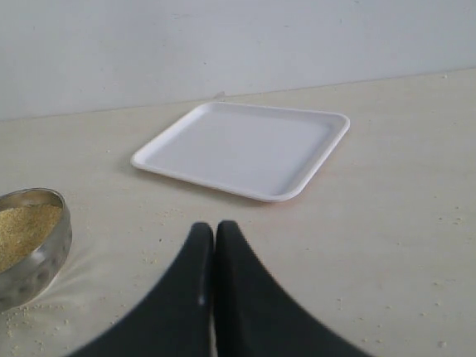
Relative to the fingertips, the closer of the steel bowl @ <14, 287> and the tray @ <257, 152> is the steel bowl.
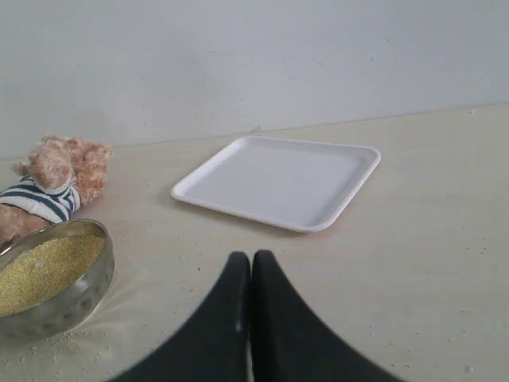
Relative to the fingertips, the closer of the bowl @ <57, 314> and the tray @ <290, 185> is the bowl.
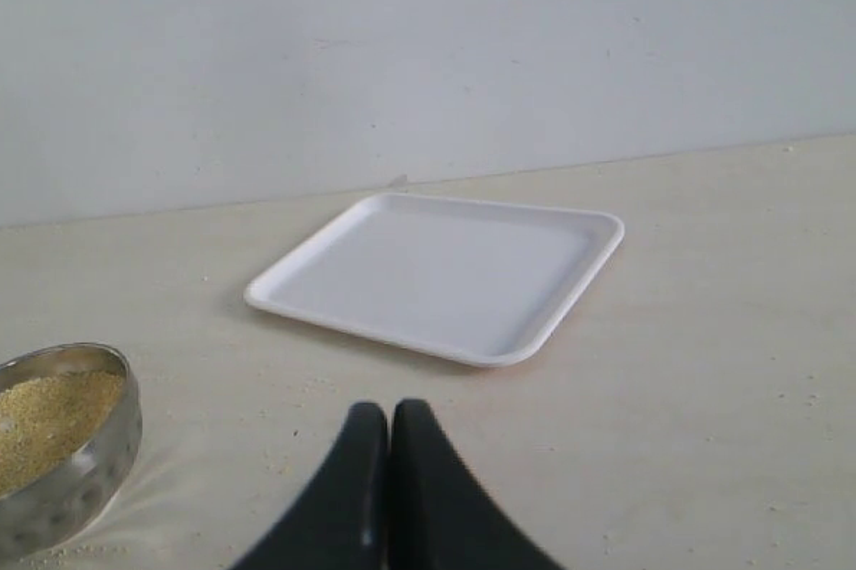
Relative to the fingertips, the closer of the tray @ <463, 281> and the steel bowl @ <36, 516> is the steel bowl.
